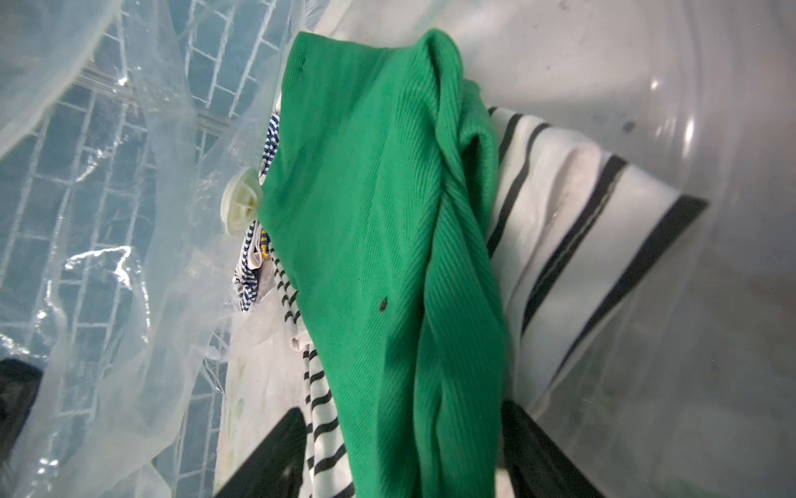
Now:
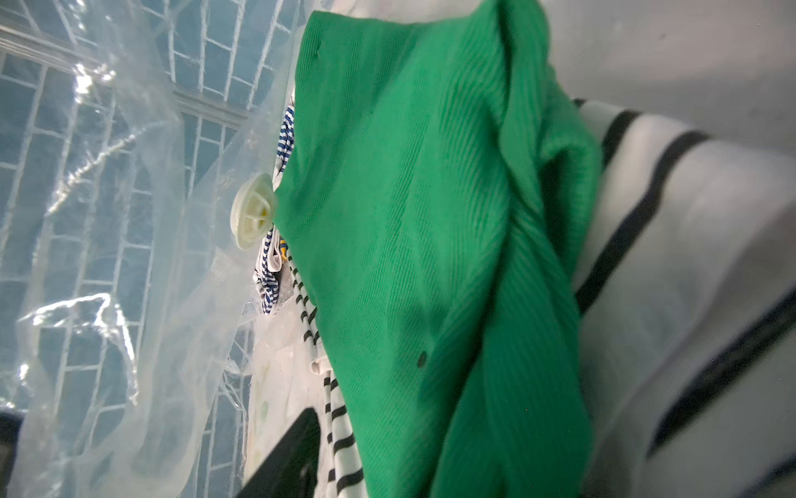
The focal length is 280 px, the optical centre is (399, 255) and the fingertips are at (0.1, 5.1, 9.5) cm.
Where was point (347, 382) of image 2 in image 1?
[325, 345]
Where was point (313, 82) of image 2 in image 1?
[298, 92]
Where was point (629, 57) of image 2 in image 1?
[529, 82]
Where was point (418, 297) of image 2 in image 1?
[383, 258]
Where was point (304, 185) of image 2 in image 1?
[287, 182]
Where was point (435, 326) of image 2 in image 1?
[395, 276]
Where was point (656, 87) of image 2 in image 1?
[545, 103]
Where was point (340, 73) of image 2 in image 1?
[322, 84]
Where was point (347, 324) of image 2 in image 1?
[326, 297]
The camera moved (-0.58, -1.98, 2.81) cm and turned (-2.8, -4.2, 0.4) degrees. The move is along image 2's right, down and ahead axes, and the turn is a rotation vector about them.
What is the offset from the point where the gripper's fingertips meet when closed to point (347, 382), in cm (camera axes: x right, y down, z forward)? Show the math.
In image 1: (325, 345)
Lens distortion: small
Corrected for the turn = (325, 345) rotated by (2.8, 4.2, -0.4) degrees = (348, 329)
Disparity in y = 329 - 382 = -53 px
Pixels from centre = 329 - 255 = 74 px
Depth = (focal length · move down - pixels from centre · move ahead) / disparity = (280 · (-1.98) - 74 · 2.81) / (-53) = (-554.4 - 207.94) / (-53) = -762.34 / (-53) = 14.4 cm
Right of the camera ≈ -2.7 cm
Down from the camera ≈ 6.1 cm
Offset = (right, down, depth) - fingertips = (-2.7, 6.1, 14.4) - (0.1, 5.1, 9.5) = (-2.8, 1.0, 4.9) cm
If I closed now, would that point be between the fingertips? no
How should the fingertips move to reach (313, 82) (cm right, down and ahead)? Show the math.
In image 1: (298, 92)
Lens distortion: small
Corrected for the turn = (298, 92) rotated by (2.8, 4.2, -0.4) degrees = (317, 78)
Disparity in x = 317 - 313 = 4 px, too small to triangulate
Estimated depth ≈ 20.7 cm
Right of the camera ≈ -6.4 cm
Down from the camera ≈ -11.9 cm
Offset = (right, down, depth) - fingertips = (-6.4, -11.9, 20.7) - (0.1, 5.1, 9.5) = (-6.5, -17.0, 11.2) cm
If I closed now, would that point be between the fingertips? no
